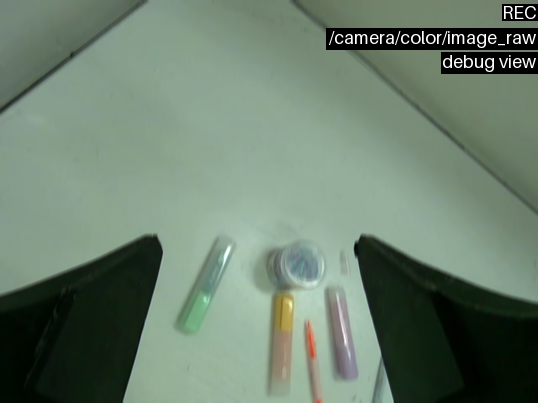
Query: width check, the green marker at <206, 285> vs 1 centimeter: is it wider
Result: Yes
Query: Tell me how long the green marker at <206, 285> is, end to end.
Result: I'd guess 11.9 centimeters.
